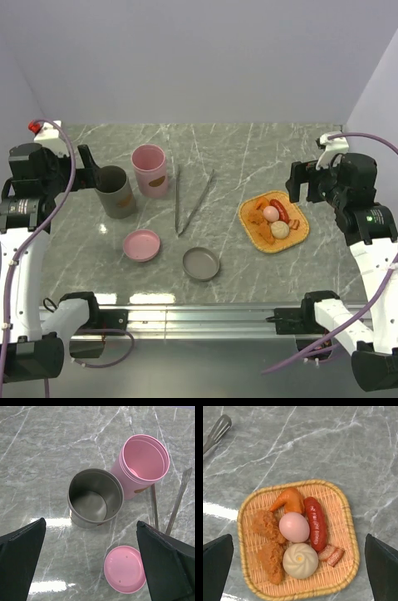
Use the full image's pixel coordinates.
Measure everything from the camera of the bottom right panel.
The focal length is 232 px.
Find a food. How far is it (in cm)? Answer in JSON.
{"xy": [293, 528], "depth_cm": 37.9}
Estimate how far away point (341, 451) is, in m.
0.455
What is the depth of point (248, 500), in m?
0.412
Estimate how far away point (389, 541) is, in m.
0.417
